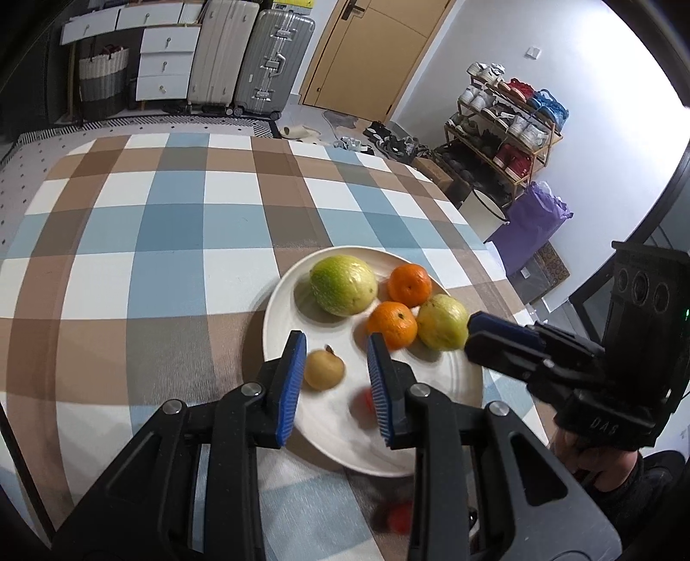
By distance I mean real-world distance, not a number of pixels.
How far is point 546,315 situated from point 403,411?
214.8cm

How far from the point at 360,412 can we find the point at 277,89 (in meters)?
2.03

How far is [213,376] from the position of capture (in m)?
0.19

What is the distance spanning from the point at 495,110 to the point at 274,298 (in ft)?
6.76

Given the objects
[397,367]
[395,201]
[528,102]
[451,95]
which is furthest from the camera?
[451,95]

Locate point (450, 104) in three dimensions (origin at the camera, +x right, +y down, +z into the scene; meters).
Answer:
(1.093, -1.609, 2.047)

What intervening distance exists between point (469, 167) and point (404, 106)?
4.322 feet

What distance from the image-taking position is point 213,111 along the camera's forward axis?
156.7 cm

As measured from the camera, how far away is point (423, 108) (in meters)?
2.34

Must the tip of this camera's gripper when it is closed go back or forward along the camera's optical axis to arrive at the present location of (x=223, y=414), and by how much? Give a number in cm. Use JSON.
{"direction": "back", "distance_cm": 7.3}

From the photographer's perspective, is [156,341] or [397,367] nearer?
[397,367]

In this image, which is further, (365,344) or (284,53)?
(284,53)

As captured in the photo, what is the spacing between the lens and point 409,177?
609 mm

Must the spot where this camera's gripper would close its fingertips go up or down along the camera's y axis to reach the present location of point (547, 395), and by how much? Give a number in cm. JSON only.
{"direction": "down", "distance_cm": 2.3}

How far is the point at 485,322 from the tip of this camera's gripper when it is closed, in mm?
96

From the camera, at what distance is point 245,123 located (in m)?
1.65

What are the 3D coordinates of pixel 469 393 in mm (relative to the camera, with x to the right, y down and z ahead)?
(148, 138, 248)

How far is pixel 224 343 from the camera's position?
0.21m

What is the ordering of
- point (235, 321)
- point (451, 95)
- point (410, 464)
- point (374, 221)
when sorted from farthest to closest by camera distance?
1. point (451, 95)
2. point (374, 221)
3. point (235, 321)
4. point (410, 464)

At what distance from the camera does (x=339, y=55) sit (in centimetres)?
191.1

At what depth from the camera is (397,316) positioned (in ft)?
0.81

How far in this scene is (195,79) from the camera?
4.196 ft

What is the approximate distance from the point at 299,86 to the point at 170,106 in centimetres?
126.4

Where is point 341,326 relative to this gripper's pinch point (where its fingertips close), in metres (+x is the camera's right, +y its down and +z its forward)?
(0.004, 0.022, 0.135)

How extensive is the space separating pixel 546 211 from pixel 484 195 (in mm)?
447

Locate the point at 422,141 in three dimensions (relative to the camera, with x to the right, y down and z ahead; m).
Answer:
(0.886, -1.334, 2.431)

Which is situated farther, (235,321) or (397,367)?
(235,321)
